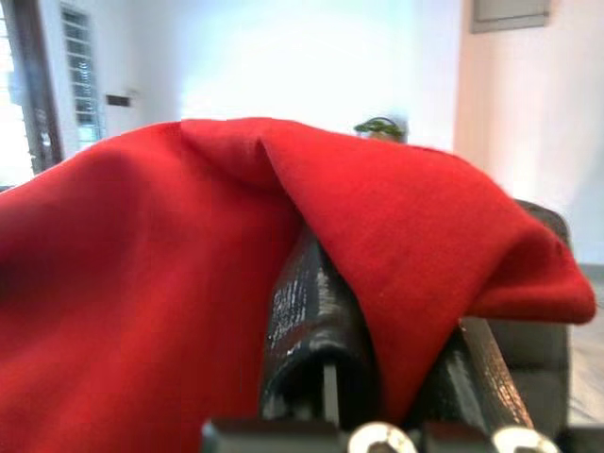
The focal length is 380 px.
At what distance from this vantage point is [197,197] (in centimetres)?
8.9

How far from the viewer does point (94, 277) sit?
0.093m

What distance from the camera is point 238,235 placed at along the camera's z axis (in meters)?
0.085

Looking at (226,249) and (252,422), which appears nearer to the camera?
(252,422)

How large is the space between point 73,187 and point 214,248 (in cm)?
4.1

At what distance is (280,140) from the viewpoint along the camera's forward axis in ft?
0.227

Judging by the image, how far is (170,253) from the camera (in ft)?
0.282

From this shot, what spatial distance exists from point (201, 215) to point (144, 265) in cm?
1.8

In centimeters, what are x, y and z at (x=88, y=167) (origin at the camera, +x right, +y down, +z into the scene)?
(-5.2, -1.3, 9.3)

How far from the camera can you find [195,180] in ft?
0.299

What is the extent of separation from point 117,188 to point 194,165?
20 mm

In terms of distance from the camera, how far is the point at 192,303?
78mm

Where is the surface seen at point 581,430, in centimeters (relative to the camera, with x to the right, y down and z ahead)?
(4.8, 3.6, 6.6)

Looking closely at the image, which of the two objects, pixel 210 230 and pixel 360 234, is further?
pixel 210 230

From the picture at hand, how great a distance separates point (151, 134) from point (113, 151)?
0.035 feet

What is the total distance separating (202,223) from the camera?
0.086 meters

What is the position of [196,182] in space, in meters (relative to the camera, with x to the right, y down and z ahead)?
(-0.025, -0.009, 0.091)

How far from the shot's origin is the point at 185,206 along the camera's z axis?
8.8 centimetres

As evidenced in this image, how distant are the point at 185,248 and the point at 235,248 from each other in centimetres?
1.1

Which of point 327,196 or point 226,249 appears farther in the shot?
point 226,249
